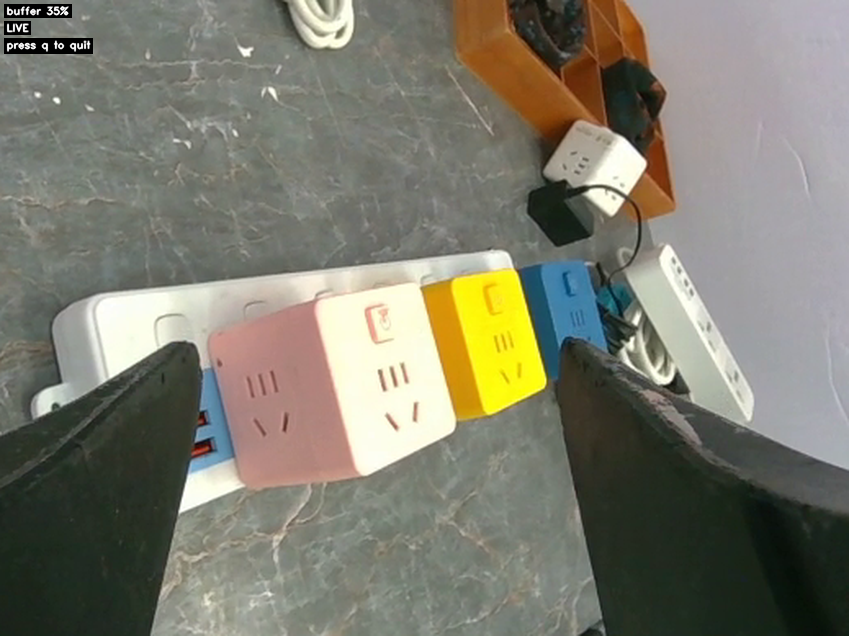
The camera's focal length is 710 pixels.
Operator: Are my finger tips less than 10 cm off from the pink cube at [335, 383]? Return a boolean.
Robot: true
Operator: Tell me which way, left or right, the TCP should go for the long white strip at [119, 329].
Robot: left
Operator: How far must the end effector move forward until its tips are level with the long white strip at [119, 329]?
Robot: about 5.5 cm
